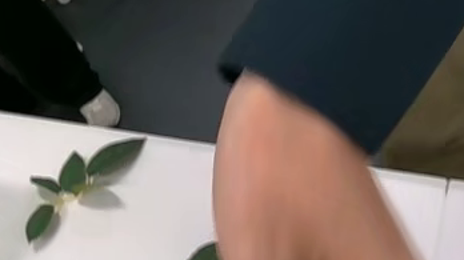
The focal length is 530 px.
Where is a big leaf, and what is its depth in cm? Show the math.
Position in the image: (116, 155)
Edge pixels: (87, 170), (144, 141)
Size in pixels = sqrt((144 - 87)**2 + (170 - 141)**2) = 64 px
Physical size ~ 7.2 cm
Distance = focal length * physical size / size in pixels = 530 * 7.2 / 64 = 59.6 cm
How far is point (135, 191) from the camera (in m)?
0.571
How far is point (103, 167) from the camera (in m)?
0.597
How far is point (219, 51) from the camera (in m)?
1.768
